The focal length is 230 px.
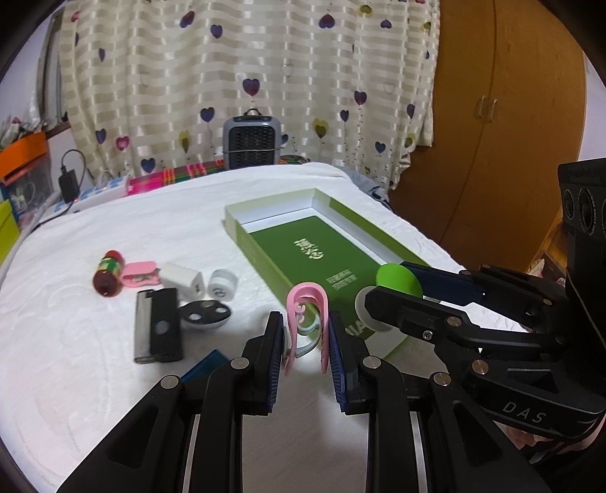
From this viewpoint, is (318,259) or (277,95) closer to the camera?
(318,259)

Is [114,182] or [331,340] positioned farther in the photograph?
[114,182]

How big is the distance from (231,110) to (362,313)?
70.5cm

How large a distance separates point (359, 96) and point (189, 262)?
910 millimetres

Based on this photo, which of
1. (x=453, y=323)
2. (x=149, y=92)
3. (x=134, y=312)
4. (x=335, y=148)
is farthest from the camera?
(x=335, y=148)

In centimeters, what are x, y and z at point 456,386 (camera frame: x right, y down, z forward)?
(5.1, 4.3, 5.6)

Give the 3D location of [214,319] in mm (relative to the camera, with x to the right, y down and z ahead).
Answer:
(-70, 50, 174)

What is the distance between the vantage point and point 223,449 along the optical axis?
0.130 ft

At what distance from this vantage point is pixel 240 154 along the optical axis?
42.0cm

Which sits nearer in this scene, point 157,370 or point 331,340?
point 331,340

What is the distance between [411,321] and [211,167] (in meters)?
0.55

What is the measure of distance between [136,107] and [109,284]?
0.55 metres

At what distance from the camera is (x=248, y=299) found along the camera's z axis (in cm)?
21.6

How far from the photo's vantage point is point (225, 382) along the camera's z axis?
0.211 ft

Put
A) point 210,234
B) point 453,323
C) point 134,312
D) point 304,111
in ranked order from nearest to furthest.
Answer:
point 453,323 < point 134,312 < point 210,234 < point 304,111

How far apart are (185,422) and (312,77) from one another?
34.29 inches

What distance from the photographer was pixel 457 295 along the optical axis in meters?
0.12

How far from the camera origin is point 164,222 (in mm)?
291

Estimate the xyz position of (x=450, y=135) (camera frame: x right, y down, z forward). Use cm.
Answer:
(60.1, -49.4, 70.9)

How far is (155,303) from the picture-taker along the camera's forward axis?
0.566 ft

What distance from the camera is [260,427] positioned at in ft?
0.42

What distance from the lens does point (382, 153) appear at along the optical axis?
0.86 meters

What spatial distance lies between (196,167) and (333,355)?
0.56m
